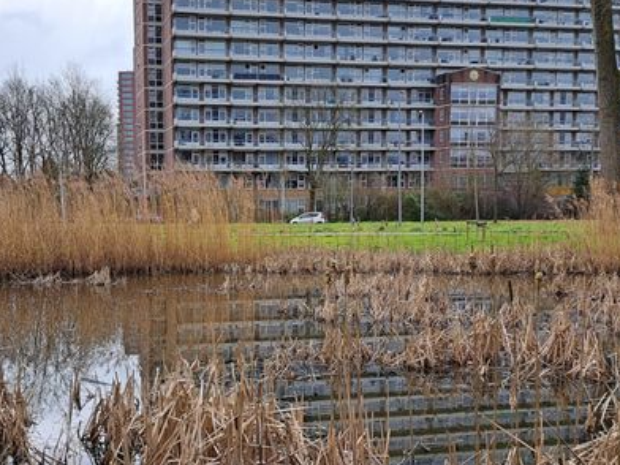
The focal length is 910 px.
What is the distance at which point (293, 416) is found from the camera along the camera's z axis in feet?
16.0

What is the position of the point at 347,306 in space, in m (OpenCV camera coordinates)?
(0.48, 0.97, 11.97)

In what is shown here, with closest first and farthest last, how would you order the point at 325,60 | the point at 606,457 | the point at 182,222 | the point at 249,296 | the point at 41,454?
the point at 606,457 → the point at 41,454 → the point at 249,296 → the point at 182,222 → the point at 325,60

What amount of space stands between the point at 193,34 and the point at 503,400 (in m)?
69.9

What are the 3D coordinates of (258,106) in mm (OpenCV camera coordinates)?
(-4270, -10276, 75166)

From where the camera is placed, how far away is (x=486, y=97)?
258 ft

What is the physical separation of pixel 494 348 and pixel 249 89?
6845 centimetres

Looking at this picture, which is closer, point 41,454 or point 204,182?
point 41,454

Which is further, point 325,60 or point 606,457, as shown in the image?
point 325,60

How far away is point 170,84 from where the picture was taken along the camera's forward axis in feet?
246

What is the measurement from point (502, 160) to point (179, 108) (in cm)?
2855

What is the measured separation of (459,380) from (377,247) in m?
12.5

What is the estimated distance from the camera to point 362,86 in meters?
78.1

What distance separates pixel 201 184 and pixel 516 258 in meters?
6.30

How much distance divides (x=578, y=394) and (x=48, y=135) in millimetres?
55096

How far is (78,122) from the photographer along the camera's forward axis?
176 feet

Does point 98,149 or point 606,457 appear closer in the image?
point 606,457

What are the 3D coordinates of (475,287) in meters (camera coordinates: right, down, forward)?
(2.73, 0.91, 15.30)

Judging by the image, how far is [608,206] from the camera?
56.1ft

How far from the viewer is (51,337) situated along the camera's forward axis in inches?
408

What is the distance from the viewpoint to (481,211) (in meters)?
45.2

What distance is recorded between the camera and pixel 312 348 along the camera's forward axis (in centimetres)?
912

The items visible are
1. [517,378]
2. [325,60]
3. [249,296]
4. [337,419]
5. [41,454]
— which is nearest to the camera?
[41,454]
